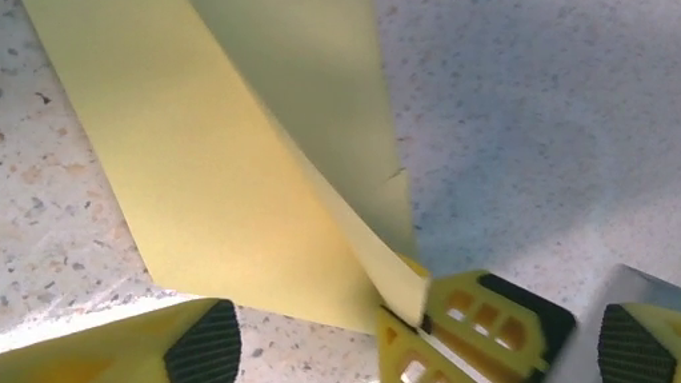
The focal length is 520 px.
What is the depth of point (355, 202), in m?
0.194
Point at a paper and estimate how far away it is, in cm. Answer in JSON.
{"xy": [215, 55], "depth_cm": 14.8}
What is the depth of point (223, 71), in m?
0.151
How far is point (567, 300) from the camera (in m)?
0.322
